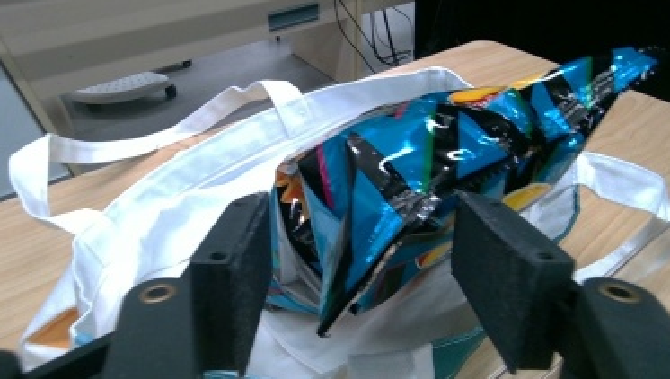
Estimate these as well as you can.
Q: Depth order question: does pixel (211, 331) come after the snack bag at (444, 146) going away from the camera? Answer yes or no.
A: no
